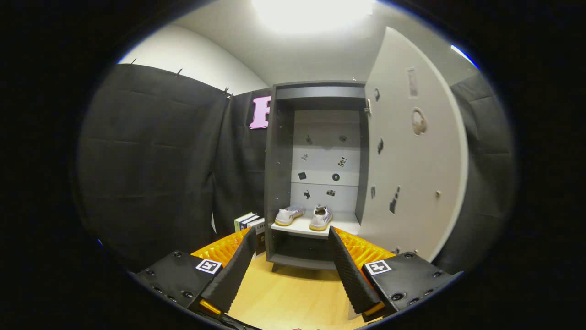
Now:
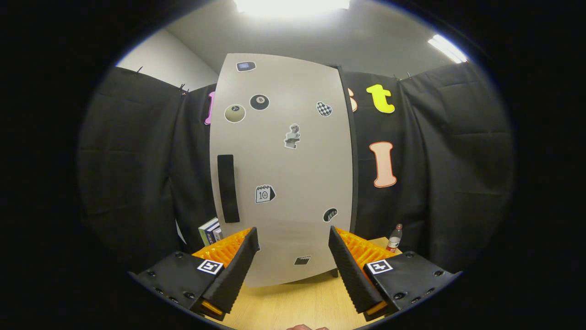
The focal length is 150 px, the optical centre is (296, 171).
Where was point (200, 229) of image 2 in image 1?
[236, 221]
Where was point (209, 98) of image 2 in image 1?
[254, 104]
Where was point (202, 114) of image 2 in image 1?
[247, 118]
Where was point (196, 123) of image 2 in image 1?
[241, 126]
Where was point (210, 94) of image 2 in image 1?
[254, 100]
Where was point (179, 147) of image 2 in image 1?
[225, 147]
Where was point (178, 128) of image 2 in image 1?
[224, 129]
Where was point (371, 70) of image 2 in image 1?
hidden
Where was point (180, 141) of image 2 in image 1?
[226, 141]
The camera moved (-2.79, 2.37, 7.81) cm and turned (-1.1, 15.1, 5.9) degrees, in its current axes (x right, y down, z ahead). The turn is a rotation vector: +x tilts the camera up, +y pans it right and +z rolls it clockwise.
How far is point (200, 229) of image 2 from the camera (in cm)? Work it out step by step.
In image 1: (236, 221)
Lens distortion: too large to triangulate
Depth ≈ 48.5 cm
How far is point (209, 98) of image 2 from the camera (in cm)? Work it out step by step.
In image 1: (254, 104)
Lens distortion: too large to triangulate
Depth ≈ 74.6 cm
